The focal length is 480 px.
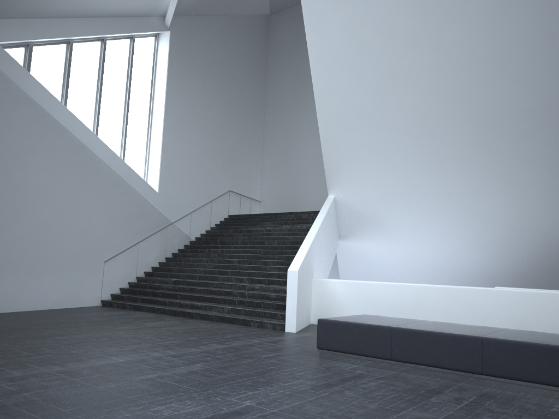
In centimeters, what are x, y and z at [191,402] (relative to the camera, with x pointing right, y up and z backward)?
(-81, -178, -446)

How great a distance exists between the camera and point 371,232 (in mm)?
15977

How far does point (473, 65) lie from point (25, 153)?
1032cm

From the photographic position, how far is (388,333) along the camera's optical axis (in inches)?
253

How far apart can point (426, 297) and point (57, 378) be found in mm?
7269

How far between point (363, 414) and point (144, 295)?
35.6 ft

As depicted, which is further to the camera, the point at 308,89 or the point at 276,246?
the point at 308,89

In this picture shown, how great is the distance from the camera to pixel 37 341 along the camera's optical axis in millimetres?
7399

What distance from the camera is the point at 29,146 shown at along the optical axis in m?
11.8

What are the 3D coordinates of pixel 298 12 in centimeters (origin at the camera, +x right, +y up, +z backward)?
(96, 1001, -2463)

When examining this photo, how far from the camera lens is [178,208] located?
58.3ft

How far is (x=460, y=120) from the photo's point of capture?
35.5 feet

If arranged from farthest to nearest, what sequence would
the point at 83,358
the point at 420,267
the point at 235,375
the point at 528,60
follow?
1. the point at 420,267
2. the point at 528,60
3. the point at 83,358
4. the point at 235,375

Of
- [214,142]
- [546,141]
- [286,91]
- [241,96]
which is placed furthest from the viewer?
[286,91]

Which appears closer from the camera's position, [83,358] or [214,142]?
[83,358]

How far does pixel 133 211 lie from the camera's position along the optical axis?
15.4 meters

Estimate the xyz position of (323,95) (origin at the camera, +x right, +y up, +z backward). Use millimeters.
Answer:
(1163, 3012, -12810)

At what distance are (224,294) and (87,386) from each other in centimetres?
777

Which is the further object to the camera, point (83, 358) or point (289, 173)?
point (289, 173)

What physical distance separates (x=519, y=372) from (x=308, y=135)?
18649 mm

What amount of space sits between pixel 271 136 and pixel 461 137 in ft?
47.5

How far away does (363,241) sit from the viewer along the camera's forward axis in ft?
54.6

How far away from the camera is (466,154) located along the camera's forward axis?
1140 cm
